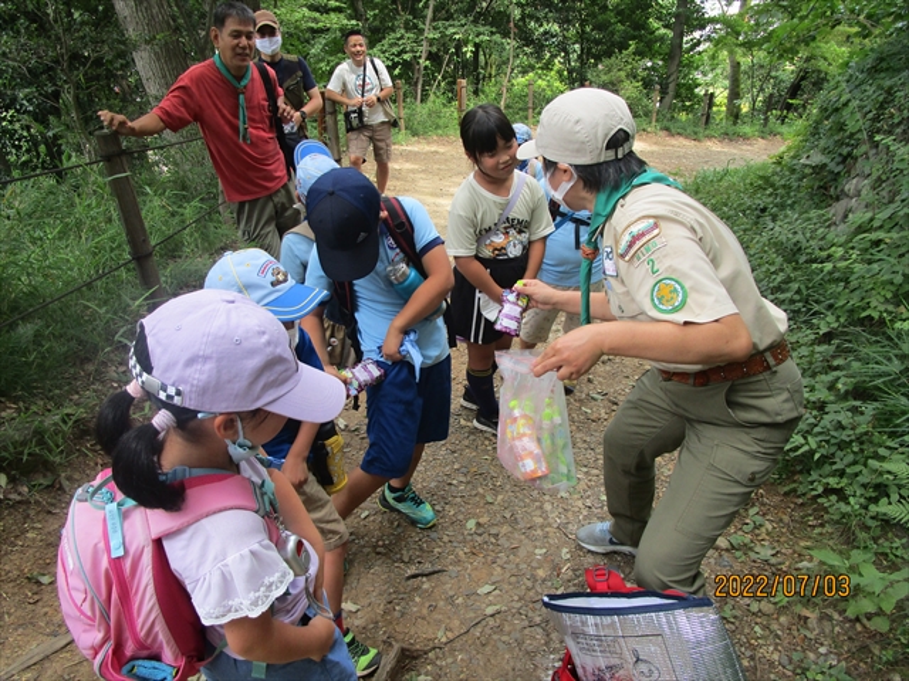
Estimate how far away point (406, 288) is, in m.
2.25
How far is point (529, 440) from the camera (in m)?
2.39
